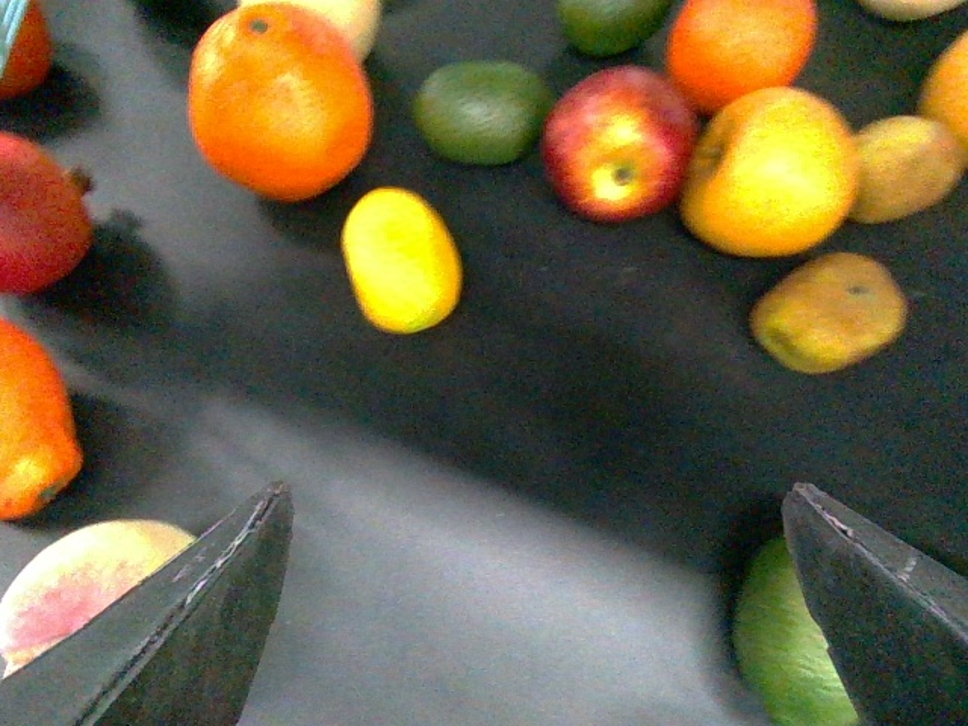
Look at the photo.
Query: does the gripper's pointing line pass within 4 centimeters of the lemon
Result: No
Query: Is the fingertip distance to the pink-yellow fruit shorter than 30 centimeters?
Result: Yes
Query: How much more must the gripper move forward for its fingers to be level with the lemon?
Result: 21.3 centimeters
